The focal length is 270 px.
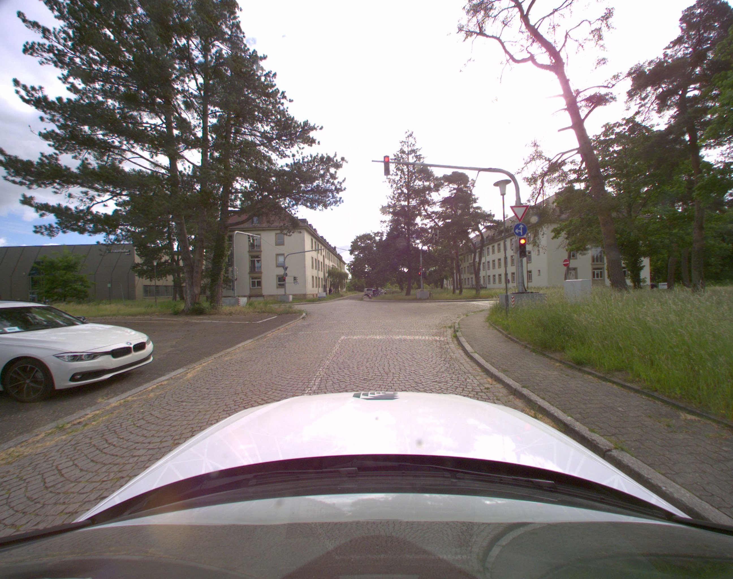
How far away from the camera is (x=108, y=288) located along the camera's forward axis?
45.4 metres

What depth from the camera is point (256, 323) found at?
44.2ft

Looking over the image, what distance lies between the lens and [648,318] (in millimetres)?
5389

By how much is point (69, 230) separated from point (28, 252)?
53149 mm

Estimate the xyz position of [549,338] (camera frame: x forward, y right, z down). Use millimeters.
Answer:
(5827, 3789, 1062)

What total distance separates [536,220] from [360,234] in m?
44.4

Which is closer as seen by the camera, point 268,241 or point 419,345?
point 419,345

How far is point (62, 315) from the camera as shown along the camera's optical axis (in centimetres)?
551

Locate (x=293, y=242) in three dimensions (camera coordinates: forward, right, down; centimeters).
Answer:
(4532, -1293, -739)

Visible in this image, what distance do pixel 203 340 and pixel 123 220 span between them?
6.94 meters

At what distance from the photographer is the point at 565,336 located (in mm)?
5677

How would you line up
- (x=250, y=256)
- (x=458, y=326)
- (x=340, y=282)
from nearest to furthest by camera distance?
(x=458, y=326) → (x=250, y=256) → (x=340, y=282)

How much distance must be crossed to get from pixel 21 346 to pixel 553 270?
177ft

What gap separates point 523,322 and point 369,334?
4622 mm

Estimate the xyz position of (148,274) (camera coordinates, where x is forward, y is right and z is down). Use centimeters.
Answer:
(3521, -2868, -164)

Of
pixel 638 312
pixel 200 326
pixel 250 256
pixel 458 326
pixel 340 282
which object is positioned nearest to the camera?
pixel 638 312

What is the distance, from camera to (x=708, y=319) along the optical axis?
3.97 metres

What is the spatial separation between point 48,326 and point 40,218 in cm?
991

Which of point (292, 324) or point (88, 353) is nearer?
point (88, 353)

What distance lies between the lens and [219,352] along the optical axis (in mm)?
7470

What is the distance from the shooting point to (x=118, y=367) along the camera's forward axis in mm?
4707

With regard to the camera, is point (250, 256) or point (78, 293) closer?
point (78, 293)

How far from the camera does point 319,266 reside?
57.0m
